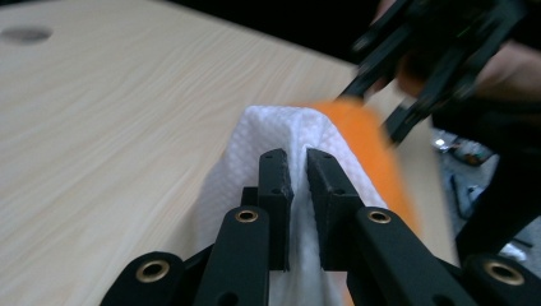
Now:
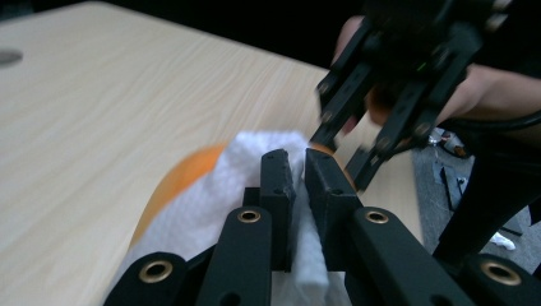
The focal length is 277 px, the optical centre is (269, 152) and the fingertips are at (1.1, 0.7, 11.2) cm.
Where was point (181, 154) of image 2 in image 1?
[208, 134]
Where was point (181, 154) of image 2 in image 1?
[208, 134]
